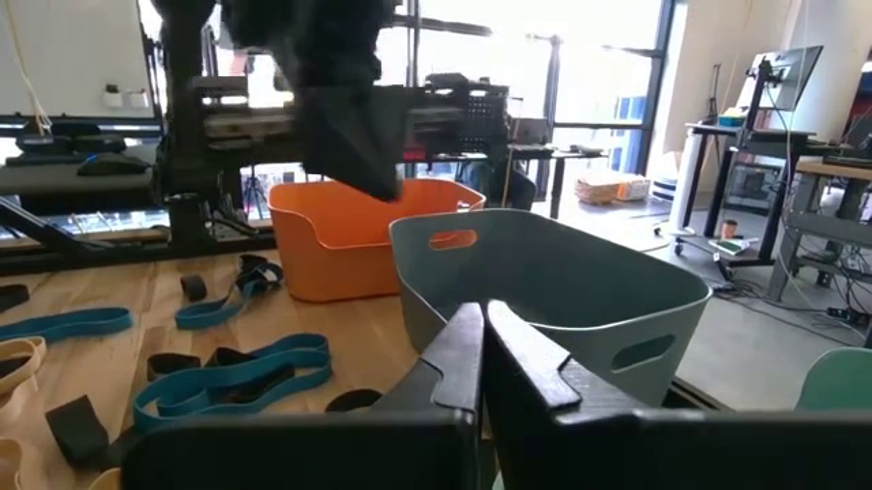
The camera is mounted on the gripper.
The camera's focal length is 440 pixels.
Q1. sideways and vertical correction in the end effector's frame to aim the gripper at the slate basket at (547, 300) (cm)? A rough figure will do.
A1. right: 11 cm, down: 18 cm

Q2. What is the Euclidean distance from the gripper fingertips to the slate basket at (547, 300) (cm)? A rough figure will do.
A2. 41 cm

